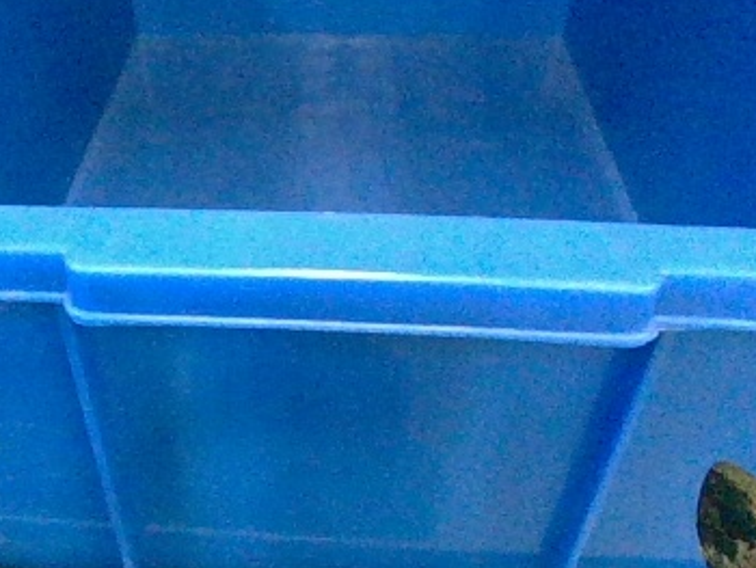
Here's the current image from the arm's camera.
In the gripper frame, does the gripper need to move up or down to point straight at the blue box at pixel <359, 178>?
down
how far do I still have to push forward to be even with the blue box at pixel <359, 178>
around 38.7 cm
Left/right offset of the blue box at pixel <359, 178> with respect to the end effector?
right: 5.0 cm
